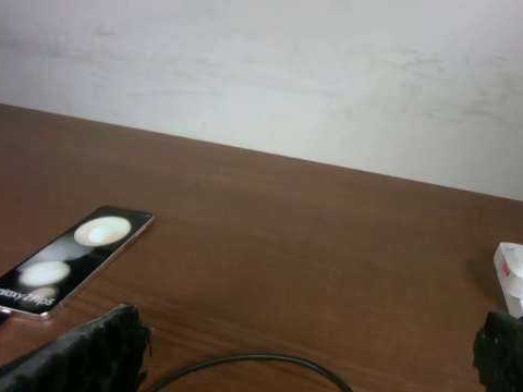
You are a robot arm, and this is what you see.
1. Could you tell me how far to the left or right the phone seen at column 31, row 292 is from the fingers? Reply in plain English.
The lateral move that lines the hand up with the phone seen at column 31, row 292 is 251 mm left.
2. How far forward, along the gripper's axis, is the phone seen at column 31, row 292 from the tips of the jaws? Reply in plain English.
Looking down the gripper's axis, the fingertips are behind the phone seen at column 31, row 292 by 171 mm.
